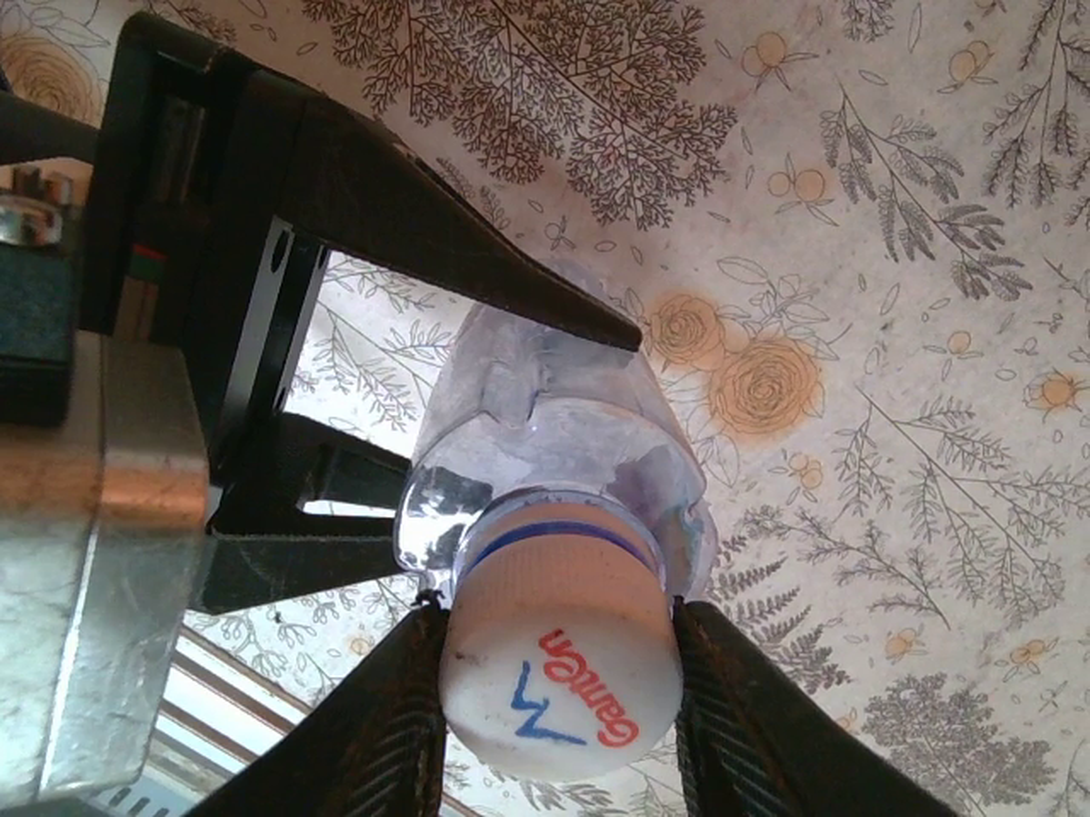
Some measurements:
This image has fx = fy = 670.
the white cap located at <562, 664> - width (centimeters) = 2.9
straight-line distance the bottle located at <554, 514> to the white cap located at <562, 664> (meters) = 0.022
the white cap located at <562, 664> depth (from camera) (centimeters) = 8.2
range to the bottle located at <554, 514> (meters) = 0.096
